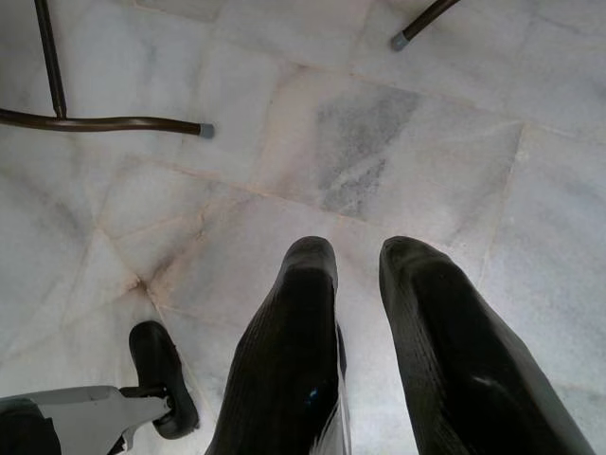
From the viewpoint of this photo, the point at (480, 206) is 64.8 centimetres away.
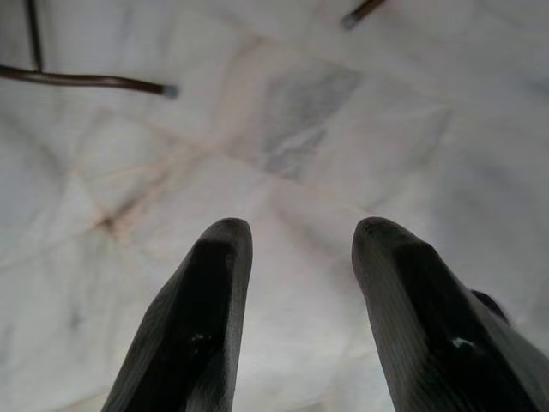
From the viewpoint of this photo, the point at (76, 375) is 74.6 centimetres away.
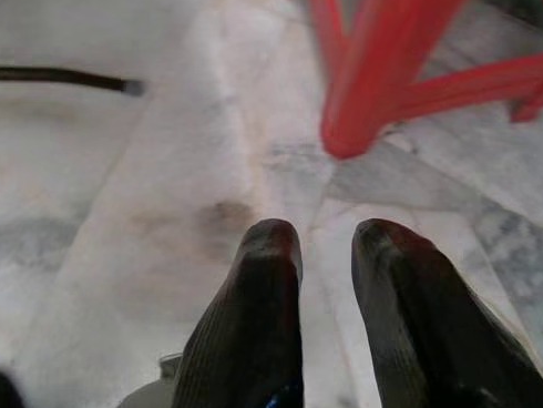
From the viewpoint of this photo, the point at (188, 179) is 70.0 centimetres away.
